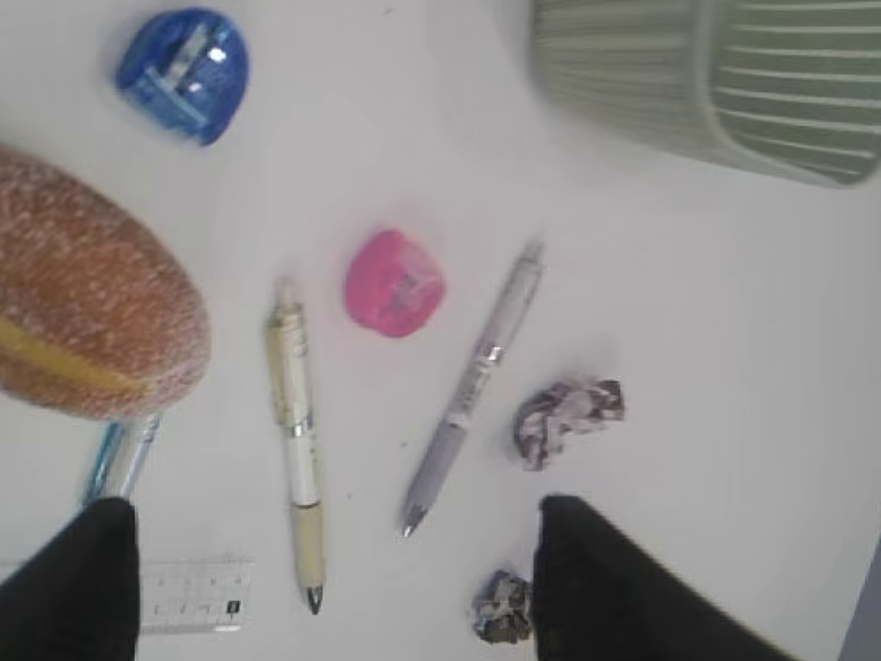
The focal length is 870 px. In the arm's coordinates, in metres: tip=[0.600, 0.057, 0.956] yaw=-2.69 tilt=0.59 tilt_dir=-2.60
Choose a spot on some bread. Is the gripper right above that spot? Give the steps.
Bread: pixel (27, 273)
Spot straight below the gripper: (50, 318)
Error right in the image ~ -0.004 m
Error up in the image ~ 0.012 m
Image right, in the arm's axes = (cos(yaw), sin(yaw)) = (cos(-2.69), sin(-2.69)) = (-0.900, -0.436)
Image up, in the arm's axes = (-sin(yaw), cos(yaw)) = (0.436, -0.900)
Move = error right * image right + error up * image up = -0.004 * (-0.900, -0.436) + 0.012 * (0.436, -0.900) = (0.009, -0.009) m
Goal = tip + move = (0.600, 0.057) + (0.009, -0.009) = (0.609, 0.048) m
Length of the move = sqrt(0.009**2 + (-0.009)**2) = 0.013 m
Lined up (within 0.02 m)? 0.013 < 0.02, so yes
